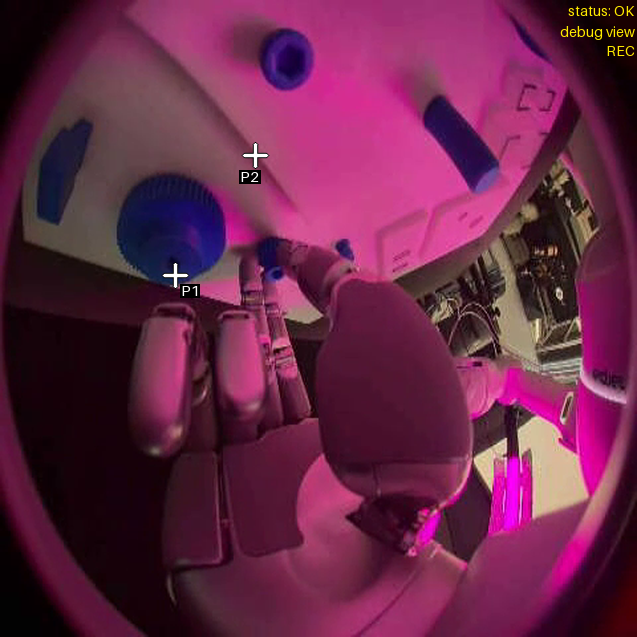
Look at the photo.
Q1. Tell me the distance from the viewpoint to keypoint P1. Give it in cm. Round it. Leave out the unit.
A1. 8

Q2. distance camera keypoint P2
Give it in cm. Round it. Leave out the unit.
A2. 7

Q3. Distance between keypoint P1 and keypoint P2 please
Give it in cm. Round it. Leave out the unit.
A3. 7

